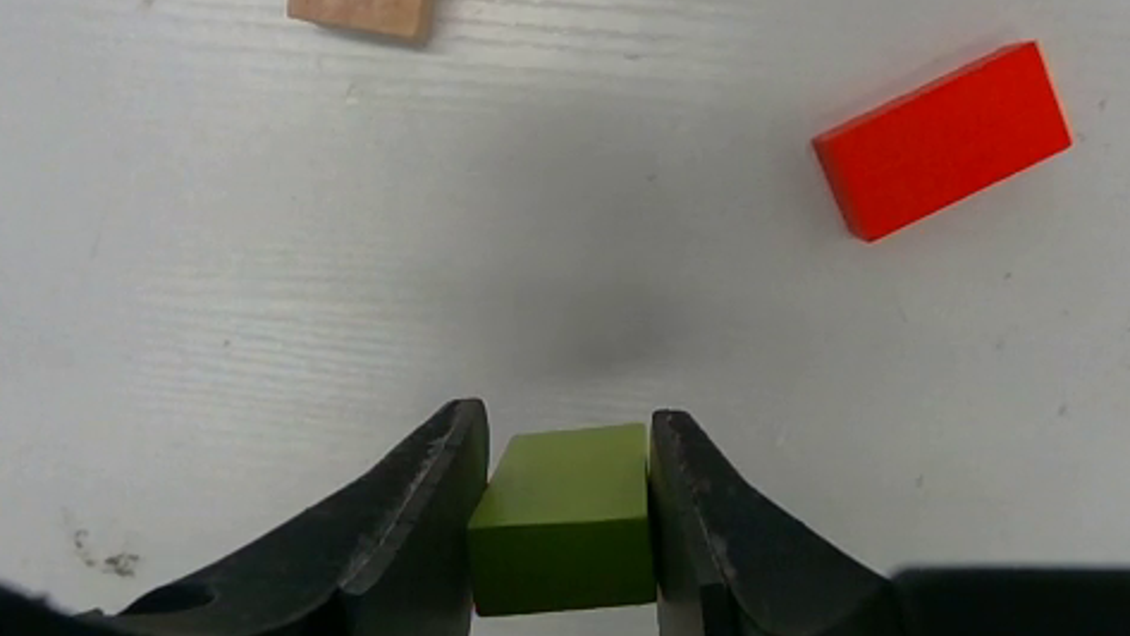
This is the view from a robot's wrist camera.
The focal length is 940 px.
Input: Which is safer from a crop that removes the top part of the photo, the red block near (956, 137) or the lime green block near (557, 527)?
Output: the lime green block
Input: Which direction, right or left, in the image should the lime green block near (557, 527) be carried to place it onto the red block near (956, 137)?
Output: right
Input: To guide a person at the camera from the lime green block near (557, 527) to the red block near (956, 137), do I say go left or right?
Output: right
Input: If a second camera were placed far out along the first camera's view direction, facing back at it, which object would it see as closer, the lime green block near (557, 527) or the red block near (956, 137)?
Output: the red block
